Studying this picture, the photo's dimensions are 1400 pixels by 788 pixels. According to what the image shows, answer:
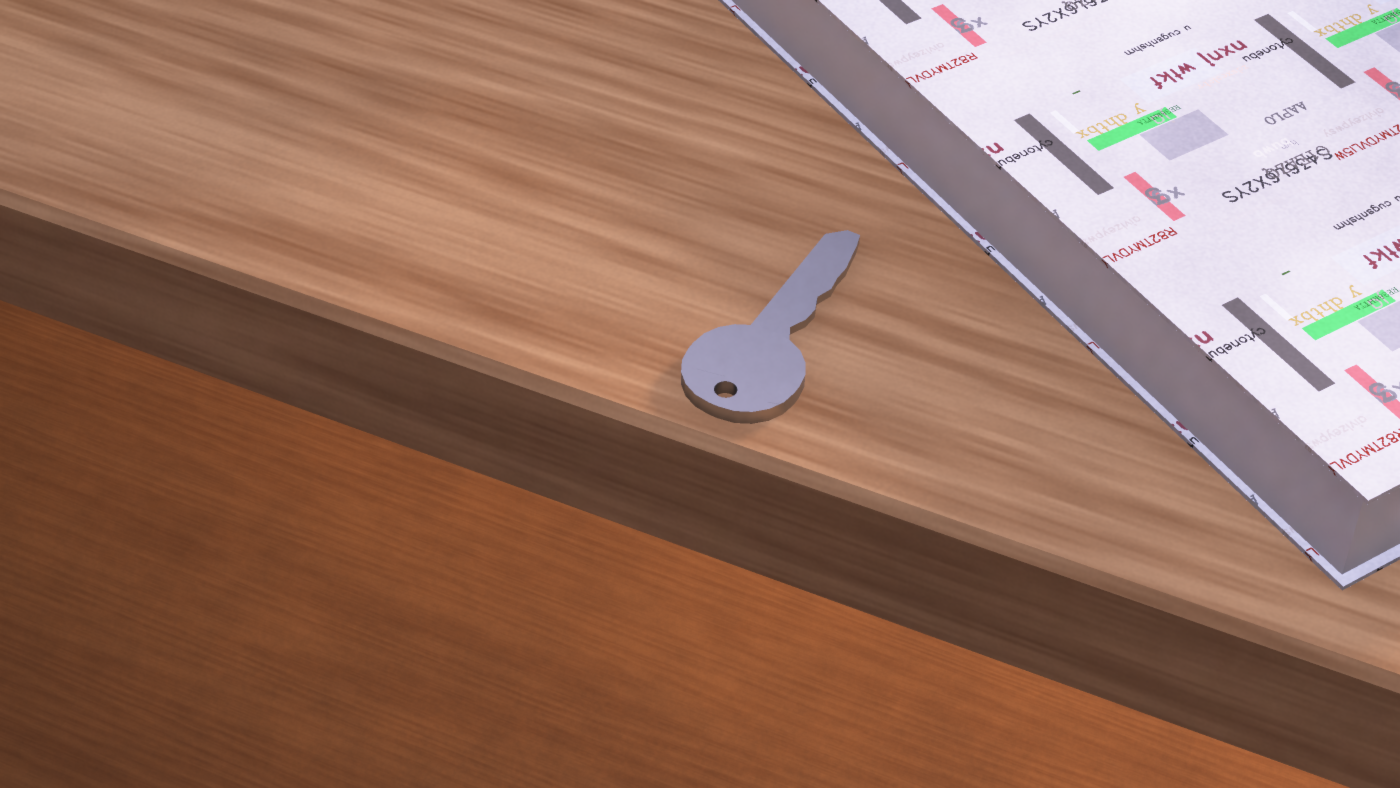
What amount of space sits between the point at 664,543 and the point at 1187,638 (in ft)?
3.395

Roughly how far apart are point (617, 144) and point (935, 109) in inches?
2.46

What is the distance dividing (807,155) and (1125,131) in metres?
0.062

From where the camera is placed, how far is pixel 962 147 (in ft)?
1.601

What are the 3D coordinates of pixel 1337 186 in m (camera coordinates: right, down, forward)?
(0.111, -0.036, 0.475)

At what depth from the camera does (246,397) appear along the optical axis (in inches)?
60.53

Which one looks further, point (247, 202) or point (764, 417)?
point (247, 202)

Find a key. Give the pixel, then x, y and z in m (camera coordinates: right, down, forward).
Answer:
(765, 343), at (0.011, -0.009, 0.470)

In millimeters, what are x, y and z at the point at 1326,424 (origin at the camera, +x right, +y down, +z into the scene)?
(100, 5, 433)

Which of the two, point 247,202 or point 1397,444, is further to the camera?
point 247,202

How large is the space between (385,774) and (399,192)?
889mm

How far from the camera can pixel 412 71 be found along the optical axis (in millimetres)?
525

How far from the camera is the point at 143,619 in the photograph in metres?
1.421

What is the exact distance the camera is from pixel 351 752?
4.472ft

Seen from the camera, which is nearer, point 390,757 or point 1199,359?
point 1199,359

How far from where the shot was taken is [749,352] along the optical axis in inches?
18.44

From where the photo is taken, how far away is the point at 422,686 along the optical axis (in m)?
1.394

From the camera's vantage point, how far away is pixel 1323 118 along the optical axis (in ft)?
1.600
